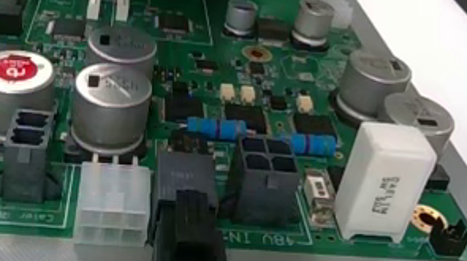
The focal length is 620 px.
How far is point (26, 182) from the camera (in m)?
0.128
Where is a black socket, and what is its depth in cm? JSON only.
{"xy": [187, 176], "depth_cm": 12.8}
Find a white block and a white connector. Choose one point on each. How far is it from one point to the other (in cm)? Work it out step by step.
White block: pixel (383, 182), depth ≈ 12.7 cm
White connector: pixel (114, 214), depth ≈ 12.0 cm
Gap across the image ≈ 5.4 cm
Depth gap = 12.7 - 12.0 = 0.7 cm
Distance = √(gap across the image² + depth gap²) = √(5.4² + 0.7²) = 5.4 cm
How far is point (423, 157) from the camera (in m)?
0.124
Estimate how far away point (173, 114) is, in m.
0.163
